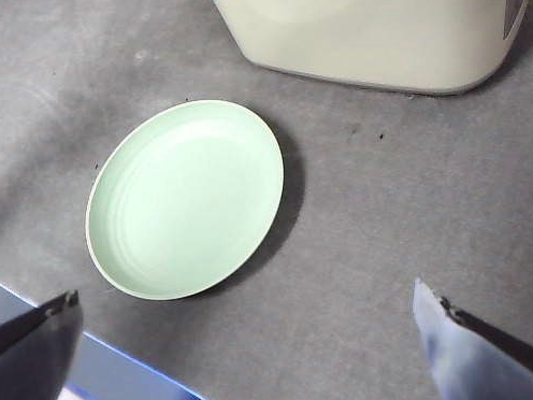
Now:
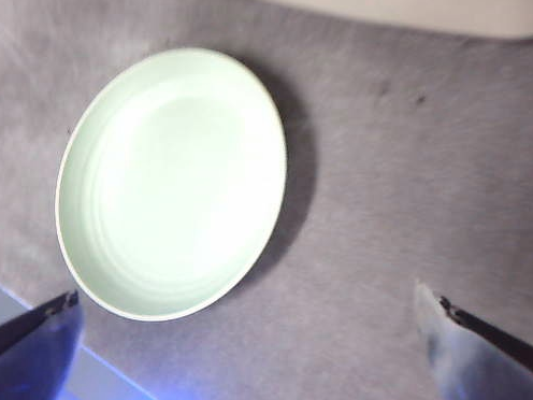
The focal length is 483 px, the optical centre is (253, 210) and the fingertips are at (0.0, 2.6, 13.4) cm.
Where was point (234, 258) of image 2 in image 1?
[236, 250]
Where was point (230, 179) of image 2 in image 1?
[237, 193]
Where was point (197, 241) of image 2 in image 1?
[206, 240]
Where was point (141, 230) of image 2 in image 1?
[158, 236]
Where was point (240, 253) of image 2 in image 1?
[241, 246]
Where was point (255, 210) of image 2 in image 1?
[257, 213]
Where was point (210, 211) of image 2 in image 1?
[218, 217]
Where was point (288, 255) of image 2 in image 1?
[282, 248]
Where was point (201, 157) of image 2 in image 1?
[213, 179]
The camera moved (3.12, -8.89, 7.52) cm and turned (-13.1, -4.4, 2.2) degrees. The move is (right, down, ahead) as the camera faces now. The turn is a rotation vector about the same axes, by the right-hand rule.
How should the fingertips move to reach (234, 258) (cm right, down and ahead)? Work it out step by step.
Same point in image 1: (236, 250)
Lens distortion: small
Without the rotation = (236, 250) rotated by (13.1, 4.4, -2.2) degrees = (273, 139)
Disparity in y = 139 - 258 = -119 px
Pixels from centre = 139 - 210 = -71 px
Depth = (focal length · move down - pixels from centre · move ahead) / disparity = (483 · (-8.89) - (-71) · 7.52) / (-119) = (-4293.87 - (-533.92)) / (-119) = -3759.95 / (-119) = 31.6 cm
Right of the camera = (x - centre x) · depth / focal length = (234 - 253) · 31.6 / 483 = -1.2 cm
Down from the camera = (y - centre y) · depth / focal length = (258 - 210) · 31.6 / 483 = 3.1 cm
Offset = (right, down, depth) - fingertips = (-1.2, 3.1, 31.6) - (0.0, 2.6, 13.4) = (-1.2, 0.5, 18.2) cm
Would closing now pinch that exact spot? no
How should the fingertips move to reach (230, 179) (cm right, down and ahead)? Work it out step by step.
Same point in image 1: (237, 193)
Lens distortion: small
Without the rotation = (237, 193) rotated by (13.1, 4.4, -2.2) degrees = (272, 79)
Disparity in y = 79 - 179 = -100 px
Pixels from centre = 79 - 210 = -131 px
Depth = (focal length · move down - pixels from centre · move ahead) / disparity = (483 · (-8.89) - (-131) · 7.52) / (-100) = (-4293.87 - (-985.12)) / (-100) = -3308.75 / (-100) = 33.1 cm
Right of the camera = (x - centre x) · depth / focal length = (230 - 253) · 33.1 / 483 = -1.6 cm
Down from the camera = (y - centre y) · depth / focal length = (179 - 210) · 33.1 / 483 = -2.1 cm
Offset = (right, down, depth) - fingertips = (-1.6, -2.1, 33.1) - (0.0, 2.6, 13.4) = (-1.6, -4.7, 19.7) cm
Would closing now pinch that exact spot? no
